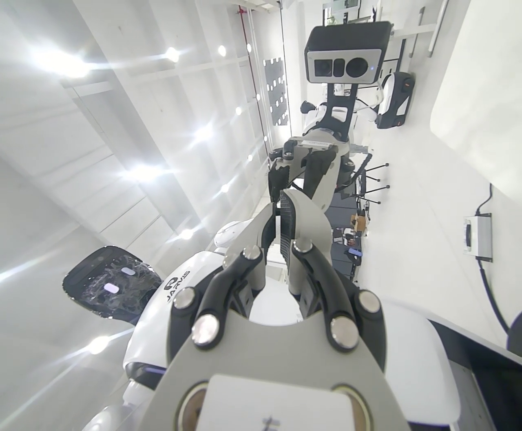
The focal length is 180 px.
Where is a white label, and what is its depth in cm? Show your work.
Pixel: (236, 403)
Opposite edges: (204, 402), (350, 402)
Size in pixels = 350 - 204 = 146 px
Physical size: about 3.5 cm
Distance from the camera = focal length * physical size / size in pixels = 180 * 3.5 / 146 = 4.3 cm
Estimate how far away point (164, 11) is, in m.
4.103
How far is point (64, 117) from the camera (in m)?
3.068
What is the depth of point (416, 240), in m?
2.014
